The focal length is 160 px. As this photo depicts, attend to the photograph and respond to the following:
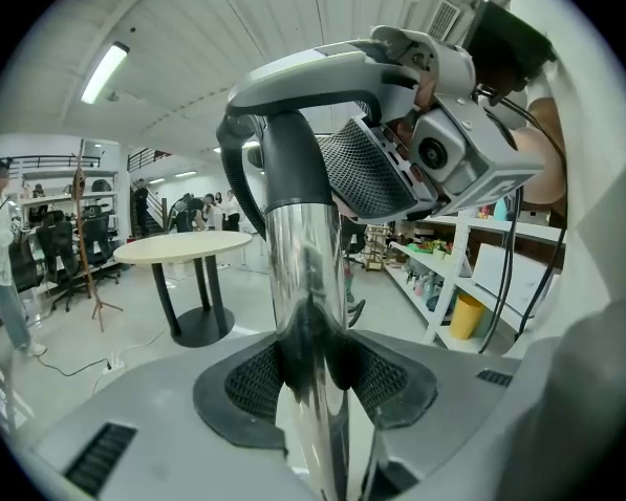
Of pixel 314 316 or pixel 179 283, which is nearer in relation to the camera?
pixel 314 316

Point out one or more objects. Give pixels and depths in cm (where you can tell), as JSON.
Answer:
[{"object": "chrome wand tube", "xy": [304, 332], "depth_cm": 7.8}, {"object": "grey handle", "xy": [322, 75]}]

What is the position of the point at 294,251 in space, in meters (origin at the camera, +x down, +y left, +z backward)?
(0.000, 0.009, -0.078)

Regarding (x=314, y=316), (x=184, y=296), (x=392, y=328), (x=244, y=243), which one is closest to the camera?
(x=314, y=316)

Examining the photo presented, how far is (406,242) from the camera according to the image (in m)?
1.960

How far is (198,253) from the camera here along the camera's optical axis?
0.679 m

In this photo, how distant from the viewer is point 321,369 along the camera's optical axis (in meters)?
0.077

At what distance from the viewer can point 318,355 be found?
0.077 metres

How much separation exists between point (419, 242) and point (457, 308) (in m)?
1.482

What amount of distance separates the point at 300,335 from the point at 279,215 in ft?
0.212

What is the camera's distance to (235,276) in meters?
2.190

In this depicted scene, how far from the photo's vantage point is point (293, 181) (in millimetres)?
78

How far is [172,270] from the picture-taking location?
2.122 metres

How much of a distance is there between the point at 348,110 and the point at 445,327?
3424 millimetres

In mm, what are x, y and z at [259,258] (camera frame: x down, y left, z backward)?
(156, 1079, -3120)

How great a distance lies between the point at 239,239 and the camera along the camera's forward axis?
41.26 inches

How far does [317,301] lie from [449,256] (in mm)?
1772

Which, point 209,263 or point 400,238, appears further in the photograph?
point 400,238
